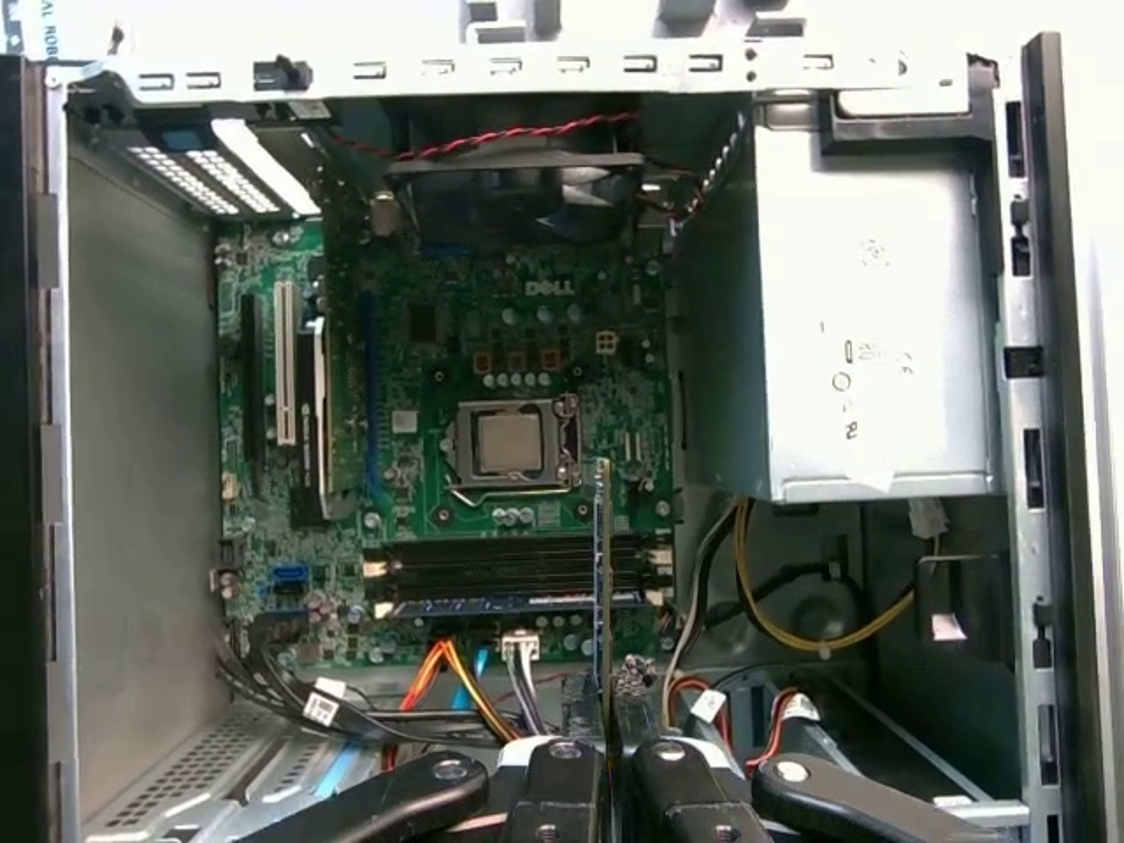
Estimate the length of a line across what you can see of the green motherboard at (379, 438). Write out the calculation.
Real size ≈ 24.1 cm
Edges: (221, 439), (669, 437)
Apparent size = √((669 − 221)² + (439 − 437)²) = 448 px
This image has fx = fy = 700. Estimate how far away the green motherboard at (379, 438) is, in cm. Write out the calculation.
Distance = focal length × real size / apparent size = 700 × 24.1 / 448 = 37.7 cm
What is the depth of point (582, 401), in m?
0.377
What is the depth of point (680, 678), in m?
0.357
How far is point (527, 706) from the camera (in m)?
0.327
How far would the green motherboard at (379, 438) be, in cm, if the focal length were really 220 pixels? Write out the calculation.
Distance = focal length × real size / apparent size = 220 × 24.1 / 448 = 11.8 cm
